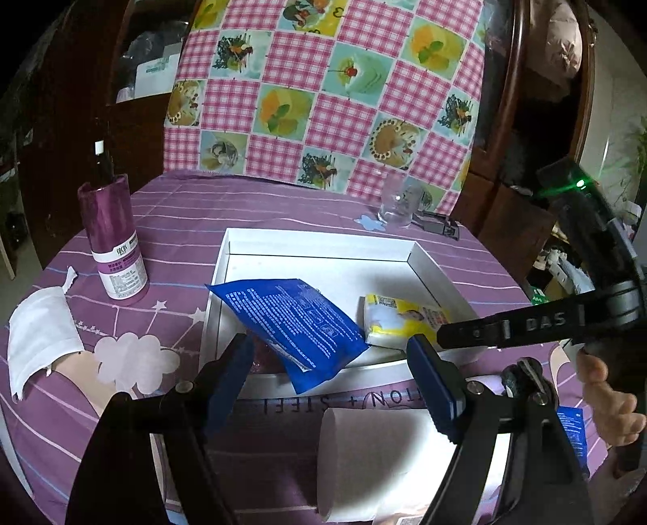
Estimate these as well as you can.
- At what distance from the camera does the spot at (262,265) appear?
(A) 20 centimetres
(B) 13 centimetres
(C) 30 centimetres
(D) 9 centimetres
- C
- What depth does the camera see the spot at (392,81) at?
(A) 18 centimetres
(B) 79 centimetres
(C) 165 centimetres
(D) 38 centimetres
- D
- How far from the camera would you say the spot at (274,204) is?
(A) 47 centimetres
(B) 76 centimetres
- A
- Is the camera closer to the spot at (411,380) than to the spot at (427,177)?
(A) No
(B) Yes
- B
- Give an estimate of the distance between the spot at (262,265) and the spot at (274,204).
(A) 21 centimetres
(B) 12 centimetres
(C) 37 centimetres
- A
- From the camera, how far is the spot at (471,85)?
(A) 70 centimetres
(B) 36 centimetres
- B
